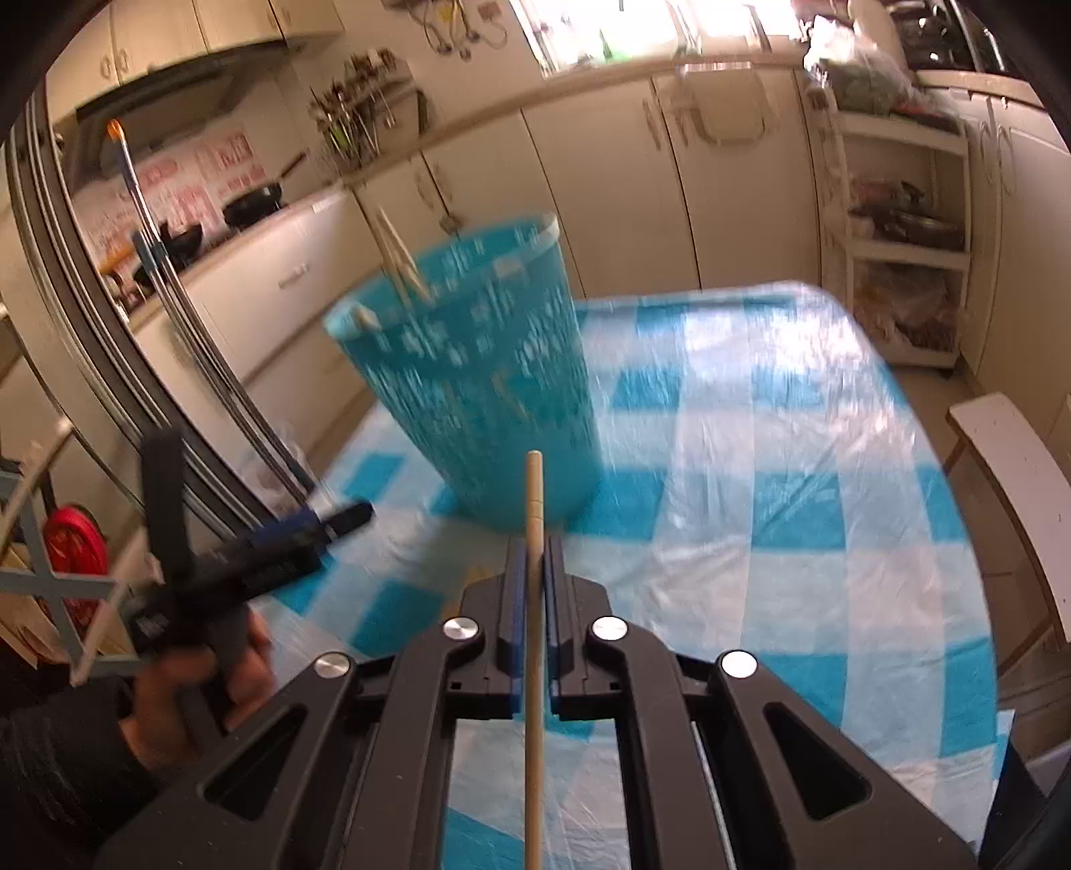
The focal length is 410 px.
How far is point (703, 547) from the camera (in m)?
0.20
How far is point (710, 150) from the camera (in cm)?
76.0
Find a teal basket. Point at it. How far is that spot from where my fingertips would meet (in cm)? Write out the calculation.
Where the fingertips would meet: at (538, 561), depth ≈ 12.9 cm
Teal basket: at (481, 375), depth ≈ 17.1 cm
Ahead = object depth − fingertip depth = 17.1 − 12.9 = 4.2 cm
Right of the fingertips ≈ -2.4 cm
Down from the fingertips ≈ -6.7 cm
Total distance = √(ahead² + right² + down²) = √(4.2² + (-2.4)² + (-6.7)²) = 8.3 cm
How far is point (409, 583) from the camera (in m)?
0.25
